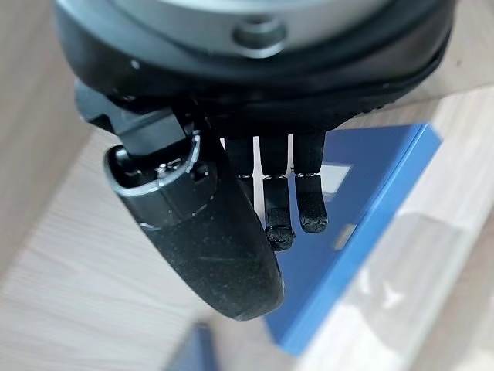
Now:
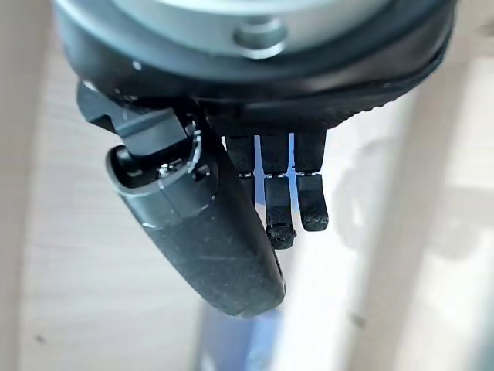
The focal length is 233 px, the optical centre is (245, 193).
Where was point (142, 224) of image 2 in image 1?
on the gripper
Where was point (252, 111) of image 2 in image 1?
on the gripper
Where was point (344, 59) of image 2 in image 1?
on the gripper
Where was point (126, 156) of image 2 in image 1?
on the gripper
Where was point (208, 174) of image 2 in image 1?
on the gripper
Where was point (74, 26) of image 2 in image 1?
on the gripper
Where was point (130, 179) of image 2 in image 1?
on the gripper
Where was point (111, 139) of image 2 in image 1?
hidden
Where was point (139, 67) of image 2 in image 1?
on the gripper
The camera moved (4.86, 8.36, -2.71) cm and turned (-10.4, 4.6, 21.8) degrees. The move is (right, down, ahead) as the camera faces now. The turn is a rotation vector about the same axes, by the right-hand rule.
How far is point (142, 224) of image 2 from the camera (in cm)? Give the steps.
Same point in image 1: it moves with the camera, so can't triangulate
Depth by eye: about 6.0 cm
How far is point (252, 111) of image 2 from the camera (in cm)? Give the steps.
Same point in image 1: it moves with the camera, so can't triangulate
Depth by eye: about 6.3 cm
